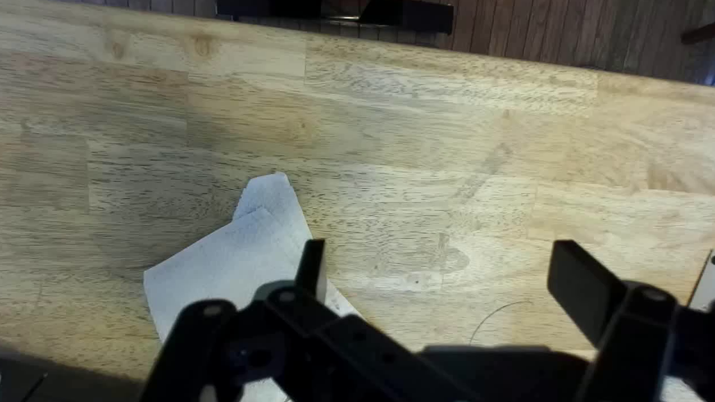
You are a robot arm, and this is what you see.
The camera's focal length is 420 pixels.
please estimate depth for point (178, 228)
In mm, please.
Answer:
About 388mm.
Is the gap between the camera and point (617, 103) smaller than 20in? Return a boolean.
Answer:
True
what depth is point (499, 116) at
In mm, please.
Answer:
About 403mm.
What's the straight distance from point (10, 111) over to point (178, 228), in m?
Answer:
About 0.162m.
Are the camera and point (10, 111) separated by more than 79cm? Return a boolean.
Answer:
False
